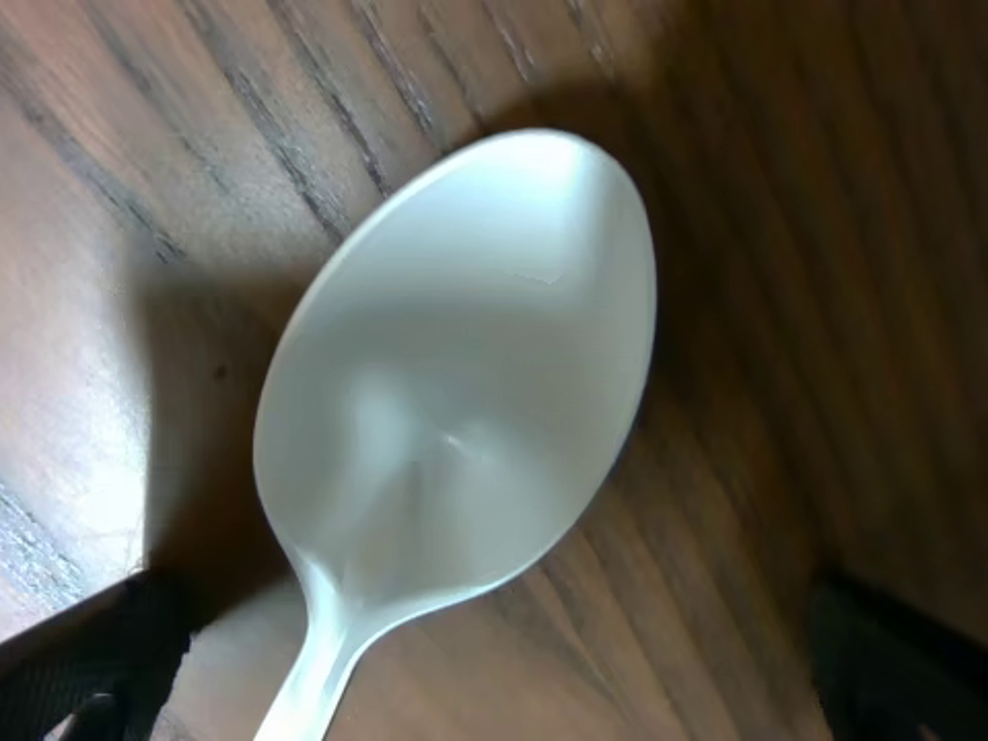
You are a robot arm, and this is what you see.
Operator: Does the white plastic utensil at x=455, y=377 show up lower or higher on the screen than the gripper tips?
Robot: higher
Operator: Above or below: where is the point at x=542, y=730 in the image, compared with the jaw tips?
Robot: below
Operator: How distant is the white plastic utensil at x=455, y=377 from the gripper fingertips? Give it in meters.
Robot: 0.040 m
